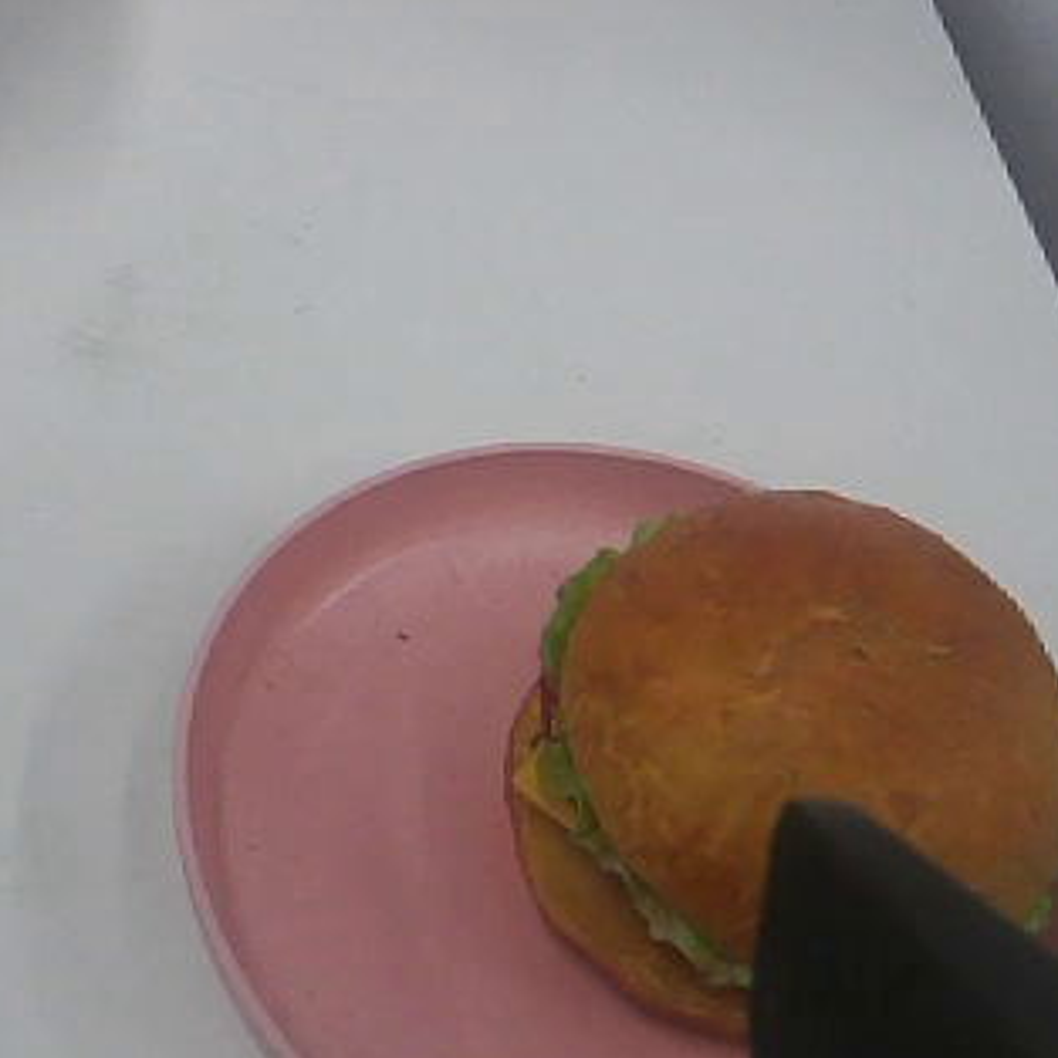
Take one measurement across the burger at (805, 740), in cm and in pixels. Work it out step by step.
Physical size ≈ 11.1 cm
Opposite edges: (519, 848), (1045, 651)
Size in pixels = √((1045 − 519)² + (848 − 651)²) = 562 px
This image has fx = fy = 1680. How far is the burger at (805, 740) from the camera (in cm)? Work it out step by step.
Depth = focal length × physical size ÷ size in pixels = 1680 × 11.1 ÷ 562 = 33.2 cm
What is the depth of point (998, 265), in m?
0.558
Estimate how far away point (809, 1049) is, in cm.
11.4
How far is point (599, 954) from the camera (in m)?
0.352
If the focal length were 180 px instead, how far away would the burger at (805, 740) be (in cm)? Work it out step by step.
Depth = focal length × physical size ÷ size in pixels = 180 × 11.1 ÷ 562 = 3.6 cm
